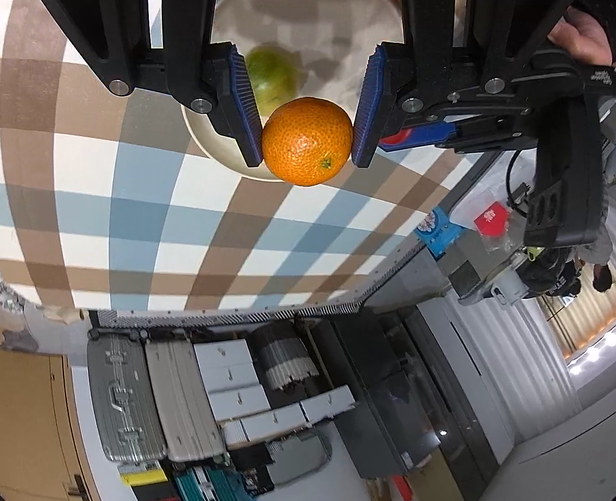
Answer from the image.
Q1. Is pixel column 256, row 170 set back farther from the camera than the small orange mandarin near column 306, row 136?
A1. yes

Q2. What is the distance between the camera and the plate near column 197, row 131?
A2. 20cm

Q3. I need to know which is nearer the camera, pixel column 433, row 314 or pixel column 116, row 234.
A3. pixel column 116, row 234

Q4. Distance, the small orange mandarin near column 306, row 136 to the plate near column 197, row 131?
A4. 13cm

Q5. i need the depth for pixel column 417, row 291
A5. 292cm

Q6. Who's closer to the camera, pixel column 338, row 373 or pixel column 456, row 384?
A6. pixel column 338, row 373

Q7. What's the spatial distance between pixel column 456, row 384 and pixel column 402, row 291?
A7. 123cm

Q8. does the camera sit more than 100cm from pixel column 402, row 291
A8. yes

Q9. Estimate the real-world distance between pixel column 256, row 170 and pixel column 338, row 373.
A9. 207cm

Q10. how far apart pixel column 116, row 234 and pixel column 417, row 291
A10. 304cm

